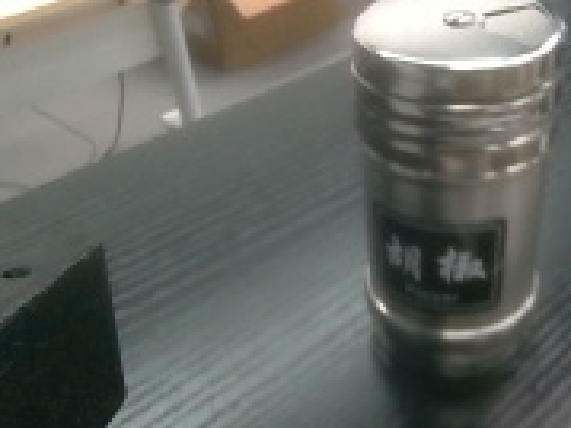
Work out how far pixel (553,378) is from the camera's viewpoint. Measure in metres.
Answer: 0.153 m.
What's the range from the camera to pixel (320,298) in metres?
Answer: 0.186 m.
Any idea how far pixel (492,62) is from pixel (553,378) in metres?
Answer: 0.080 m.
